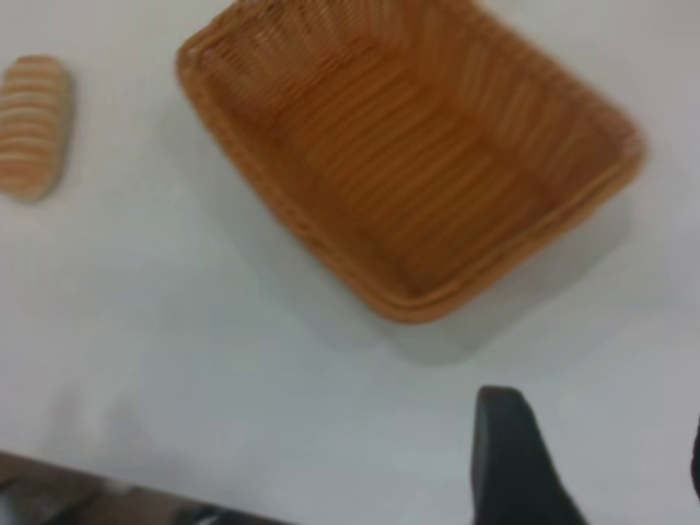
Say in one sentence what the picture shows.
The picture shows a gripper's view of a white table holding an empty brown woven basket and a small loaf-like piece of bread.
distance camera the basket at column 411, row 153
About 0.512 m.
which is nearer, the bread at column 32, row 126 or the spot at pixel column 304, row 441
It's the spot at pixel column 304, row 441.
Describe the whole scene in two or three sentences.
An empty brown woven basket sits on a white tabletop, with a ridged, bread-like item to its left. Dark gripper fingers reach in from the lower right. Beyond the table's edge at the lower left is a dark, blurry area.
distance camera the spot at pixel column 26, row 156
Estimated at 0.578 m.
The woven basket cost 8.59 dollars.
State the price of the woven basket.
8.59 dollars
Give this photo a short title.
Empty basket and bread on a table
